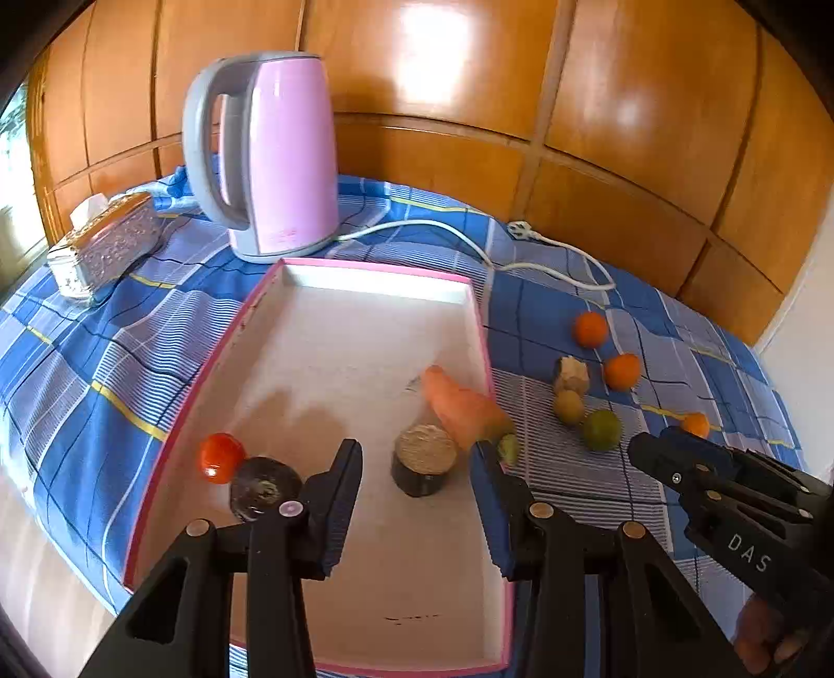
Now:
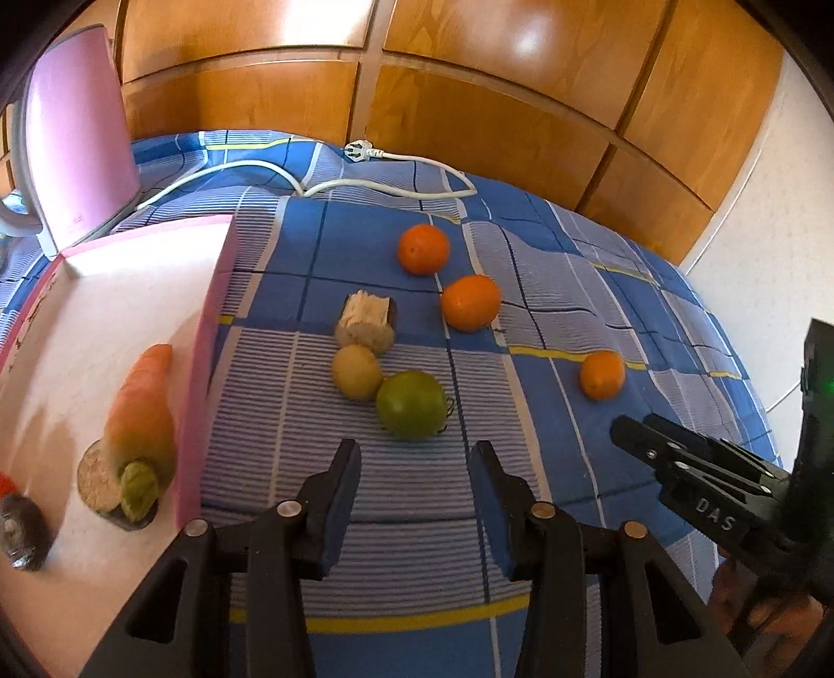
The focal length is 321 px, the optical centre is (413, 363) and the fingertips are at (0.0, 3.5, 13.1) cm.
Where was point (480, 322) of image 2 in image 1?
[627, 386]
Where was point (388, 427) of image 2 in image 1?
[586, 443]
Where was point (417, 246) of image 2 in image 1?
[587, 328]
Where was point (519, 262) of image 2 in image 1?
[643, 343]
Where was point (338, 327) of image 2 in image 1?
[559, 377]
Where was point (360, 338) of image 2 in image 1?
[570, 386]
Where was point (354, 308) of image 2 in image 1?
[568, 367]
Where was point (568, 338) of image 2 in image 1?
[674, 403]
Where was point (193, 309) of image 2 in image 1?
[447, 344]
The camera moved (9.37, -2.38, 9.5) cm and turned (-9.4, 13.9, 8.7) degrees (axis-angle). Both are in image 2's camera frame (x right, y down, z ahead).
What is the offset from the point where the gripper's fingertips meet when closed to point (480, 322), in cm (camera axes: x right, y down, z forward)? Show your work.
In image 1: (627, 386)
Lens distortion: too large to triangulate
Estimated depth ≈ 20.1 cm
Right of the camera = (x − centre x) × depth / focal length = (480 − 413) × 20.1 / 321 = 4.2 cm
Down from the camera = (y − centre y) × depth / focal length = (322 − 363) × 20.1 / 321 = -2.6 cm
From the fingertips = (right, down, depth) − fingertips = (4.2, -2.6, 20.1) − (0.0, 3.5, 13.1) = (4.2, -6.1, 7.0) cm
Between the fingers? no
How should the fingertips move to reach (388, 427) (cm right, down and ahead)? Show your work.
In image 1: (586, 443)
Lens distortion: too large to triangulate
Estimated depth ≈ 14.5 cm
Right of the camera = (x − centre x) × depth / focal length = (388 − 413) × 14.5 / 321 = -1.1 cm
Down from the camera = (y − centre y) × depth / focal length = (427 − 363) × 14.5 / 321 = 2.9 cm
From the fingertips = (right, down, depth) − fingertips = (-1.1, 2.9, 14.5) − (0.0, 3.5, 13.1) = (-1.1, -0.6, 1.4) cm
Between the fingers? no
